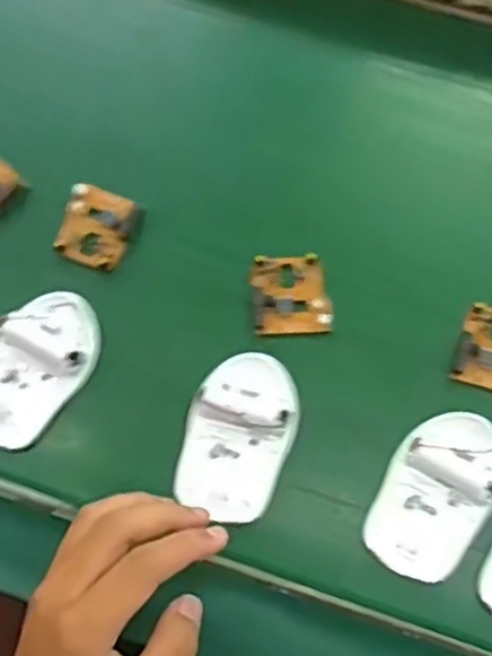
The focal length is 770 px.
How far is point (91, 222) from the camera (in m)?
0.484
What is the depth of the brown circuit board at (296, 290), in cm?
47.5
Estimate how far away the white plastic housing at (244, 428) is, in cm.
44.3
